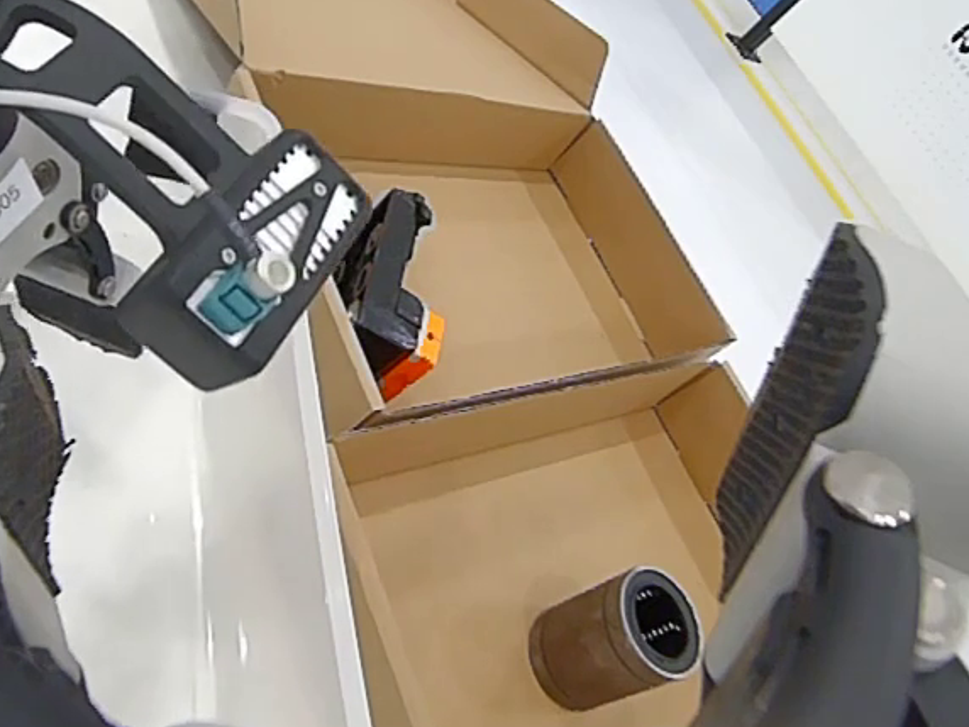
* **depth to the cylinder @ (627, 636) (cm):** 36.0
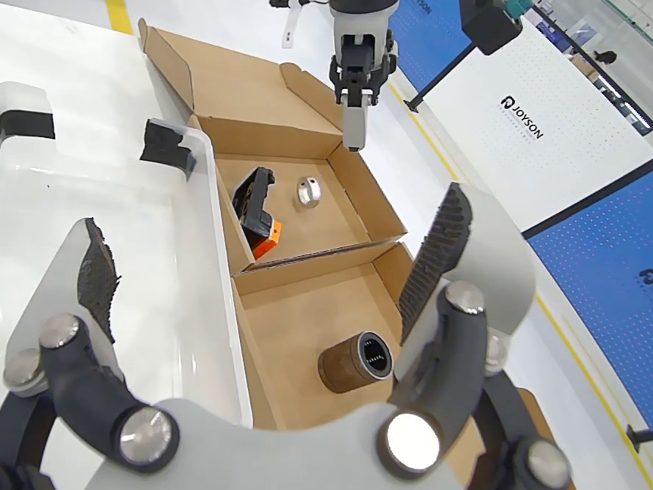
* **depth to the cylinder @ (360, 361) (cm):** 36.0
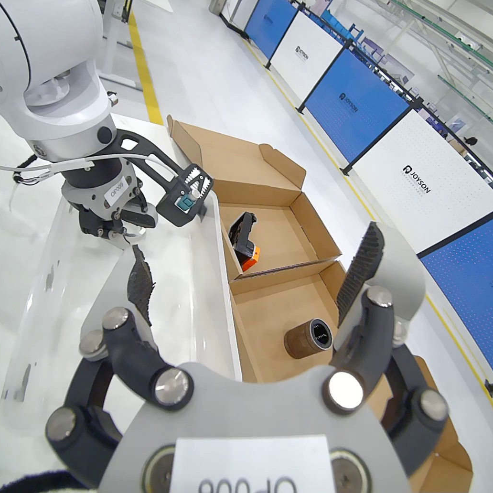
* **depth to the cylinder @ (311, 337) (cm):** 36.0
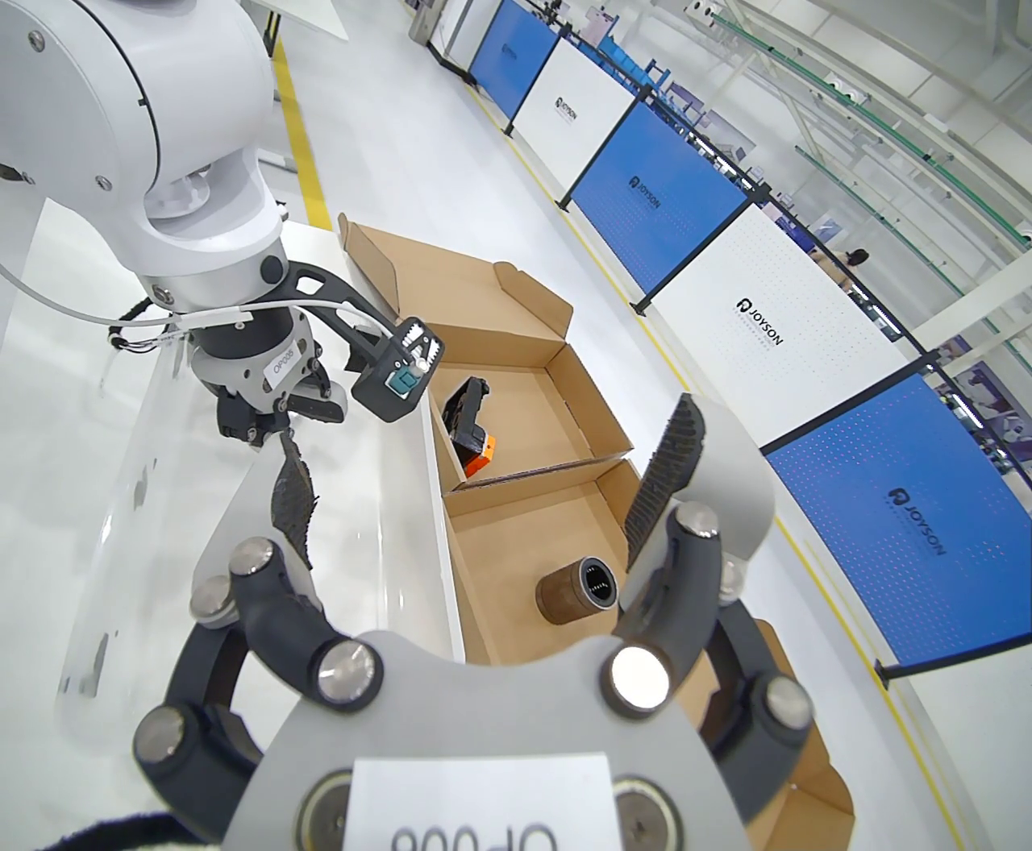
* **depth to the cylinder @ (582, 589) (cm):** 36.1
